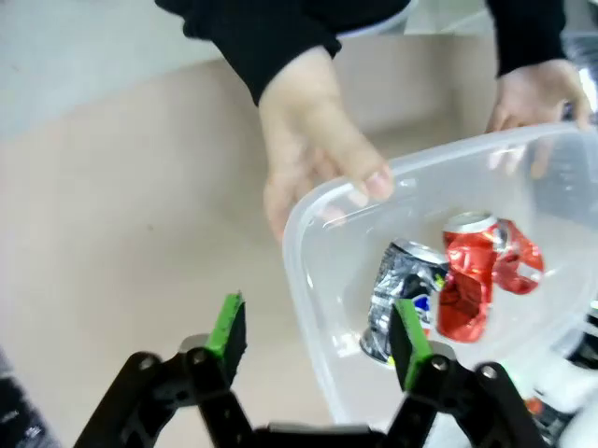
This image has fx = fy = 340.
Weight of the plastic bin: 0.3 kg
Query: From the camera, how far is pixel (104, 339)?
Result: 38.2 cm
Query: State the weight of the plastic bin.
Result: The plastic bin weighs 0.3 kg.
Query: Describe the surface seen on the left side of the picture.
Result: It is a plain, pale beige surface.
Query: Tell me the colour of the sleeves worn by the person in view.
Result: The sleeves are black.
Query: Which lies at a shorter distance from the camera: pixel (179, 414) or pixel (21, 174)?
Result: Pixel (21, 174)
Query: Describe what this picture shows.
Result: A person in dark sleeves holds a translucent plastic bin with crushed cans inside, while a black gripper with green-tipped fingers reaches in from the bottom of the view.
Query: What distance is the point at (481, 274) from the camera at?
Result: 27.1 cm
